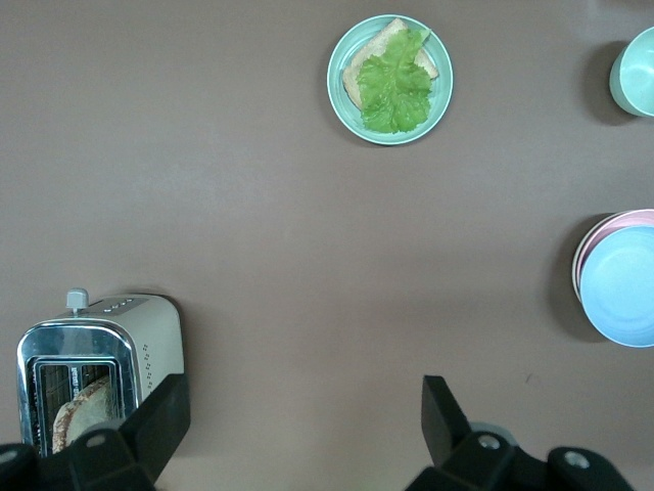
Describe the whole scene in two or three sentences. A plain grey-brown tabletop is seen from above, with a silver and off-white toaster at the lower left holding a slice of bread. A mint-coloured plate with lettuce on bread sits near the top, while a stack of plates with a blue one on top and a light teal bowl or cup are on the right. Two black gripper fingers reach in from the bottom edge.
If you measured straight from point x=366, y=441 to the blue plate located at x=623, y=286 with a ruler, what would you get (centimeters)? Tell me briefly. Best guess: 51.1 cm.
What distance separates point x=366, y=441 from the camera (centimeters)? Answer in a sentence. I'd say 69.4 cm.
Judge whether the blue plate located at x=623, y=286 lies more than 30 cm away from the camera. Yep.
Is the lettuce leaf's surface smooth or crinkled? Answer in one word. Crinkled
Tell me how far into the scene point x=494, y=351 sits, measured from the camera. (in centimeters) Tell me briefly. 68.4 cm, roughly.
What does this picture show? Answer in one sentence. A robot's black gripper is above a grey-brown surface with a toaster holding bread, a plate with bread and lettuce, a stack of plates and a light teal bowl or cup.
